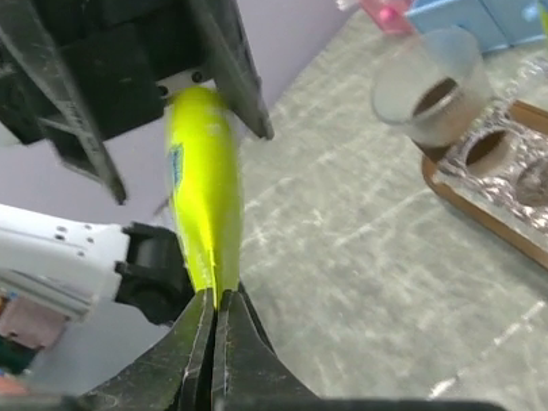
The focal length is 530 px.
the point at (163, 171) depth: 85.1 centimetres.
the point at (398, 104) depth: 43.1 centimetres.
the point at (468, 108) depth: 37.3 centimetres.
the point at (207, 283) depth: 14.8 centimetres.
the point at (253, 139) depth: 79.4 centimetres.
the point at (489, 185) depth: 34.2 centimetres.
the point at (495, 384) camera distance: 38.0 centimetres.
